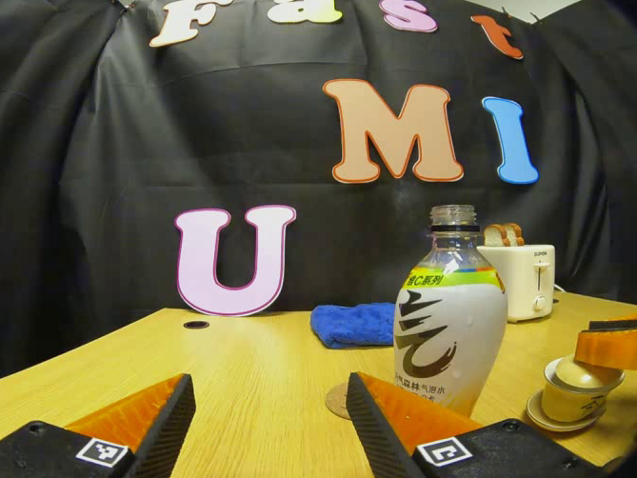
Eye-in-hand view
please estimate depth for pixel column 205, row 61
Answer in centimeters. ~71.1 cm.
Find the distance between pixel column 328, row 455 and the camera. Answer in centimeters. ~18.4 cm.
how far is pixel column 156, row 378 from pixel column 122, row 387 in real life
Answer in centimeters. ~4.9 cm.
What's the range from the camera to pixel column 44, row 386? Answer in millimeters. ~205 mm.
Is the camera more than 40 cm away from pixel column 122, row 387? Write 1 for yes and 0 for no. 0
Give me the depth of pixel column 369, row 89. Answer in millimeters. ~717 mm.
